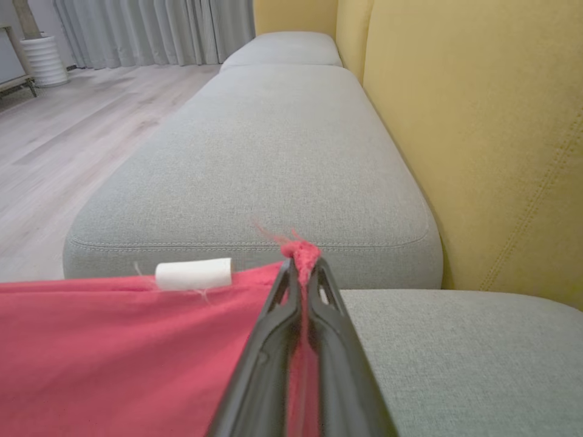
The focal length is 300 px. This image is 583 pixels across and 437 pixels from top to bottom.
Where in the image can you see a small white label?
[194,274]

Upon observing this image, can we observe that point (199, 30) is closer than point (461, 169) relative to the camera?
No

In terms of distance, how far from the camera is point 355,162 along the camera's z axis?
0.516 meters

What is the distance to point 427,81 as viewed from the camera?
55.2cm

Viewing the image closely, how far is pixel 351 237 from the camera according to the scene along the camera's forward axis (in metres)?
0.389

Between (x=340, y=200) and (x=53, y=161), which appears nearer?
(x=340, y=200)

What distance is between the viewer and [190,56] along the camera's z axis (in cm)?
314.0

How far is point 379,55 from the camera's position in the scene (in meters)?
0.970

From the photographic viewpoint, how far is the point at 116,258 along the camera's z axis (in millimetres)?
396

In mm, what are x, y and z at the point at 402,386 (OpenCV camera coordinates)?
(78, 118, 198)

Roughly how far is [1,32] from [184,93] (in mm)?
1261

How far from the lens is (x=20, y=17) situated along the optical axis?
2.383 m

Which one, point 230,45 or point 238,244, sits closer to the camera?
point 238,244

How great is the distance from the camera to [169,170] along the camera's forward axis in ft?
1.624

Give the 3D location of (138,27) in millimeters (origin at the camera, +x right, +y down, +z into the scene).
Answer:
(-1473, -1841, 3018)

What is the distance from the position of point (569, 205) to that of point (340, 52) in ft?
5.437

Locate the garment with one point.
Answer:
(62,352)

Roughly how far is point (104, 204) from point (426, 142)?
1.741 ft

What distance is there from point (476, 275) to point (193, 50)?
135.99 inches
